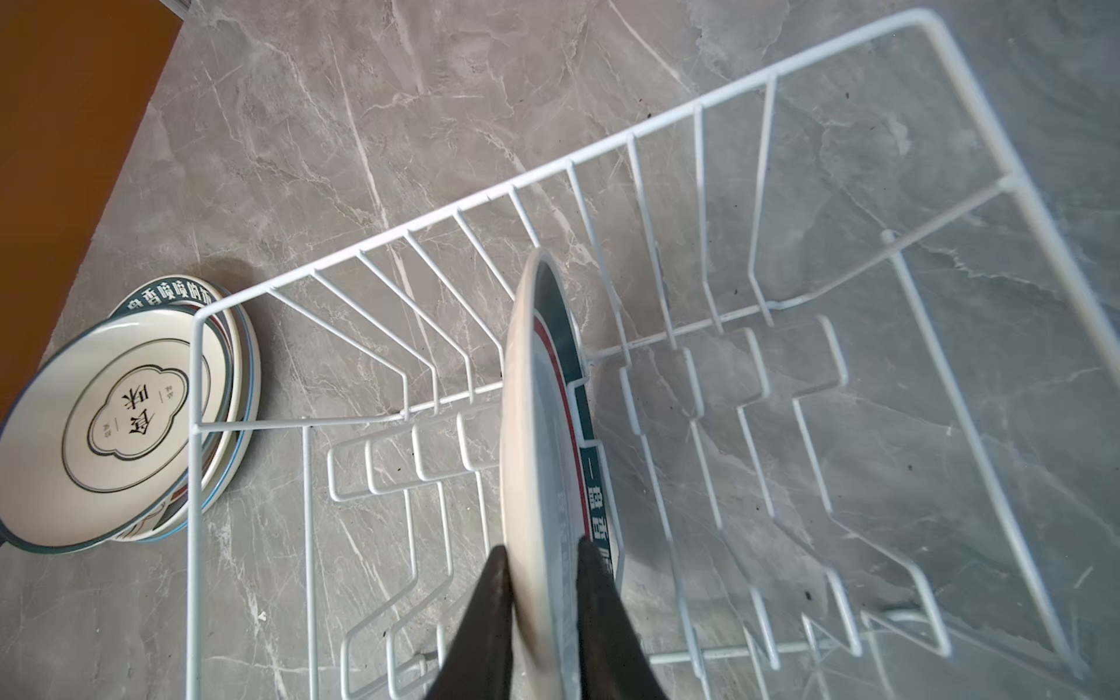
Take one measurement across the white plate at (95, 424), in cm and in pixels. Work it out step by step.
Real size ~ 17.0 cm
Edges: (89, 545), (97, 326)
Size in the image = sqrt((97 - 89)**2 + (545 - 326)**2) = 219 px
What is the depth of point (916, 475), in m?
0.198
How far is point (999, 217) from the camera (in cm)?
20.8
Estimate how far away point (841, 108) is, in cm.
24.0
